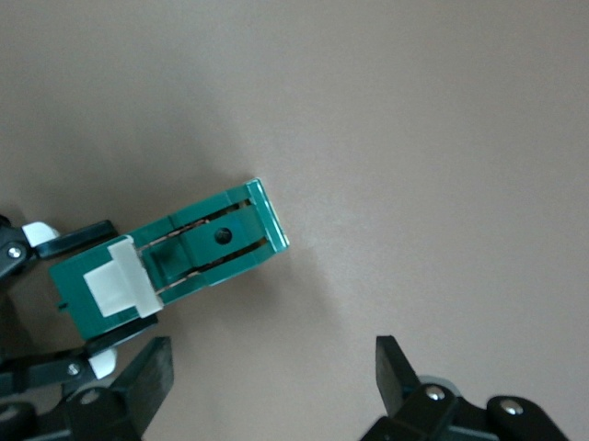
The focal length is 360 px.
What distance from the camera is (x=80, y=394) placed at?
108 millimetres

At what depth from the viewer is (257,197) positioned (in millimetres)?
198

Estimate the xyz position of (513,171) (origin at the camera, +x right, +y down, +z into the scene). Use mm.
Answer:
(152, -35, 248)

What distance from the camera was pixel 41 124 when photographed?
8.08 inches

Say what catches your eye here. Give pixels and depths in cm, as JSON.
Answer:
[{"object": "switch", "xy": [176, 262], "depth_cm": 18.7}]

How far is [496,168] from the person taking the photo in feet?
0.807

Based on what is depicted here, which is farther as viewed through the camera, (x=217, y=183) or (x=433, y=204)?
(x=433, y=204)

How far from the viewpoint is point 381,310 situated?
237 mm

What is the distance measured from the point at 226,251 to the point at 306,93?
0.117 meters

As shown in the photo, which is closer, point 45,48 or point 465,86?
point 45,48

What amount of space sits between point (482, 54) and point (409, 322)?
7.51 inches

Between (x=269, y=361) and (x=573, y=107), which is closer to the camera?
(x=269, y=361)

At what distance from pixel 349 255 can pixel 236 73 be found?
0.135m

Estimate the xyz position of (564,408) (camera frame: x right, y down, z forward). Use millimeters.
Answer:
(195, 136, 258)

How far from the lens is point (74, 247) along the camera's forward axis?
18.9 centimetres

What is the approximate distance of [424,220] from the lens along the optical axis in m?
0.239

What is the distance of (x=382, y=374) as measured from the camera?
13.8cm

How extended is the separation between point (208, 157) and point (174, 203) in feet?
0.115
